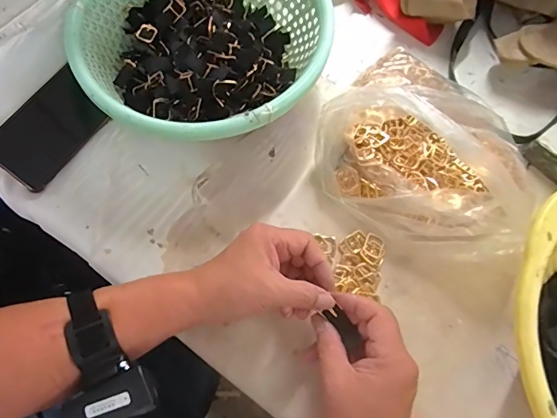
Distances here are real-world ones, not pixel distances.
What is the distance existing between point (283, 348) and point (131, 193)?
0.221 m

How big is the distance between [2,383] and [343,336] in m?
0.262

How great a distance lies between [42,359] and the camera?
318 mm

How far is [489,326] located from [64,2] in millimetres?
536

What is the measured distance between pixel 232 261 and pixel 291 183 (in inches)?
5.35

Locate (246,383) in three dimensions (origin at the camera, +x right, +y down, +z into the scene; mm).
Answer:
(-31, 157, 408)

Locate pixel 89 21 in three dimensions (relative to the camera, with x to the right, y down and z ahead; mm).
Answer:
(-204, -203, 447)

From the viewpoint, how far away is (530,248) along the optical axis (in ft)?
1.137

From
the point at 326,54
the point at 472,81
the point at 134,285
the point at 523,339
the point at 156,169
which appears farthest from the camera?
the point at 472,81

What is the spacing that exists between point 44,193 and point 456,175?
43.4 centimetres

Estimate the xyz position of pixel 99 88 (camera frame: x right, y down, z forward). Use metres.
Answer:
(-0.171, -0.114, 0.399)

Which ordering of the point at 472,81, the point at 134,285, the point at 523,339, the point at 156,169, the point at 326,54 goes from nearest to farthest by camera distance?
the point at 523,339, the point at 134,285, the point at 326,54, the point at 156,169, the point at 472,81

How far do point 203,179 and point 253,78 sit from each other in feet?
0.386

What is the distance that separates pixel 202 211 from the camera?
1.498 ft

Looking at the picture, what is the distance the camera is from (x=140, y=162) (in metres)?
0.475

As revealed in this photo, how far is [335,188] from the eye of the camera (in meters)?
0.455

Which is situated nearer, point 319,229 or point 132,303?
point 132,303

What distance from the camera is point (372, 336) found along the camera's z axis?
355 mm

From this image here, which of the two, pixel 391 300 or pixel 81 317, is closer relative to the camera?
pixel 81 317

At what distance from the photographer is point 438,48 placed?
1.769 feet

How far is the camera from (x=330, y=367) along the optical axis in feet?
1.170

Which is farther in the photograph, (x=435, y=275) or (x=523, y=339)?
(x=435, y=275)

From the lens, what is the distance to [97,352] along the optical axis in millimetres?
335
